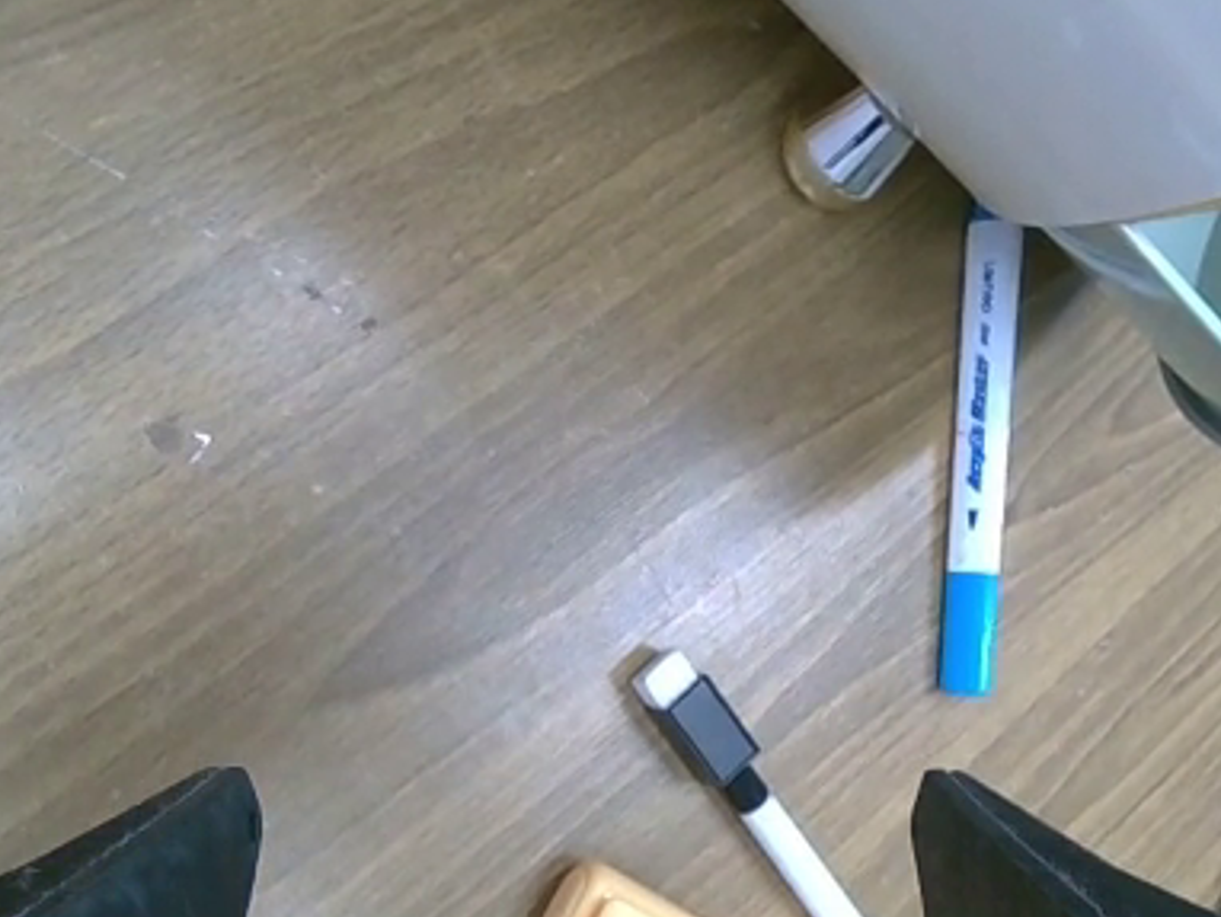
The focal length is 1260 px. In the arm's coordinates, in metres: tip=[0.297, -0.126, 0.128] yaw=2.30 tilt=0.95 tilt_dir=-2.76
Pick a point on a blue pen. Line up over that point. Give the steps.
Blue pen: pixel (992, 282)
Spot straight below the gripper: (365, 735)
Offset right in the image ≈ 0.151 m
Offset up in the image ≈ 0.105 m
Image right, in the arm's axes = (cos(yaw), sin(yaw)) = (cos(2.30), sin(2.30)) = (-0.666, 0.746)
Image up, in the arm's axes = (-sin(yaw), cos(yaw)) = (-0.746, -0.666)
Move = offset right * image right + offset up * image up = 0.151 * (-0.666, 0.746) + 0.105 * (-0.746, -0.666) = (-0.179, 0.043) m
Goal = tip + move = (0.297, -0.126) + (-0.179, 0.043) = (0.118, -0.083) m
Distance to move = sqrt((-0.179)^2 + 0.043^2) = 0.184 m
Lined up before the move (within 0.02 m)? 0.184 >= 0.02, so no
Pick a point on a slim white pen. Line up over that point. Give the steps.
Slim white pen: pixel (685, 704)
Spot straight below the gripper: (365, 735)
Offset right in the image ≈ 0.067 m
Offset up in the image ≈ 0.004 m
Image right, in the arm's axes = (cos(yaw), sin(yaw)) = (cos(2.30), sin(2.30)) = (-0.666, 0.746)
Image up, in the arm's axes = (-sin(yaw), cos(yaw)) = (-0.746, -0.666)
Move = offset right * image right + offset up * image up = 0.067 * (-0.666, 0.746) + 0.004 * (-0.746, -0.666) = (-0.048, 0.047) m
Goal = tip + move = (0.297, -0.126) + (-0.048, 0.047) = (0.249, -0.079) m
Distance to move = sqrt((-0.048)^2 + 0.047^2) = 0.067 m
Lined up before the move (within 0.02 m)? 0.067 >= 0.02, so no
